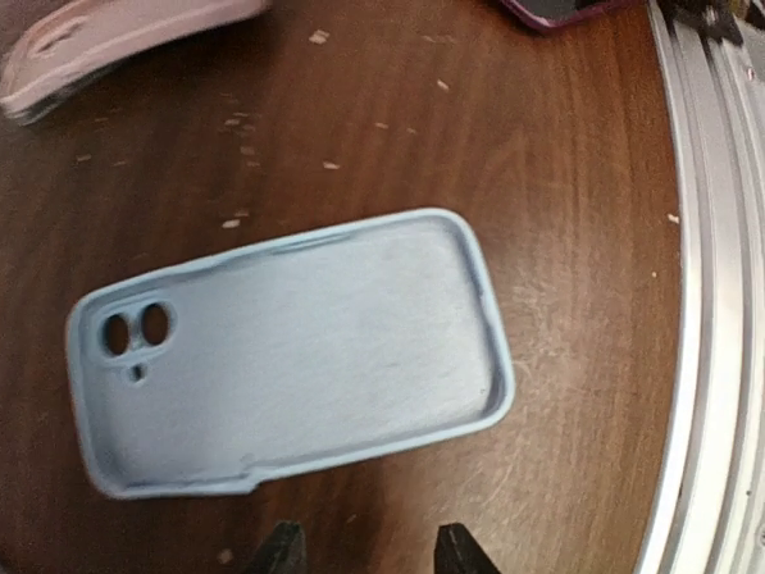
<question>So is the phone at column 552, row 19 left of the fingers, or right of them?</question>
<answer>Right.</answer>
<question>how far is the phone at column 552, row 19 off the gripper line vertically in the hand cam</question>
<answer>Up by 15.7 cm.</answer>
